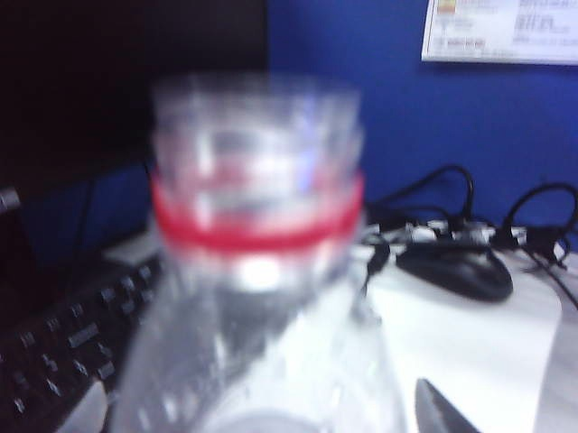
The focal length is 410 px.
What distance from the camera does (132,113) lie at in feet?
1.02

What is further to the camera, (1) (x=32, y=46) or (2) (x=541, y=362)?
(2) (x=541, y=362)

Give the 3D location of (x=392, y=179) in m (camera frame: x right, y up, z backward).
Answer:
(0.147, 0.059, -0.631)

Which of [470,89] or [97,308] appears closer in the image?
[97,308]

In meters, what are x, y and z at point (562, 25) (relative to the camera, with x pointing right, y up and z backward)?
(0.301, 0.218, -0.464)

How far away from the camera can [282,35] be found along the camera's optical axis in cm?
62.3

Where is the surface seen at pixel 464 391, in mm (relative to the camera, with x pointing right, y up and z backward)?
(117, -121, -287)

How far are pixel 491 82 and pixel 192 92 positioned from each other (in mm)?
377

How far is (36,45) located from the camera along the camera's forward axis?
0.24 meters

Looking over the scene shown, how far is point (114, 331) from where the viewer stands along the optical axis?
0.30 meters

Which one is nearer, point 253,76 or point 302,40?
point 253,76

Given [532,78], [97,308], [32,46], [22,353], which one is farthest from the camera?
[532,78]

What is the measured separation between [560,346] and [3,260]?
421 millimetres

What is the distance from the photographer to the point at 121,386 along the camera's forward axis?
0.852ft

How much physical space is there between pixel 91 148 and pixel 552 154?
52.1 cm

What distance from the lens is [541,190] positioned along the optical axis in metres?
0.46

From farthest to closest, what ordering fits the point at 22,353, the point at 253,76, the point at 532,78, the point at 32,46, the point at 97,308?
the point at 532,78 > the point at 253,76 > the point at 97,308 > the point at 22,353 > the point at 32,46

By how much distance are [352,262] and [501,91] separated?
30.1 centimetres

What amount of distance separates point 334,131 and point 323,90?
0.06 metres

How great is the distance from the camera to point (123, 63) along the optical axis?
0.29m

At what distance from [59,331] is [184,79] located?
0.723 ft

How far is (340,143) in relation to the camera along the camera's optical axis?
646mm

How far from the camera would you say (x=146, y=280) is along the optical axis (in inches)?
13.75
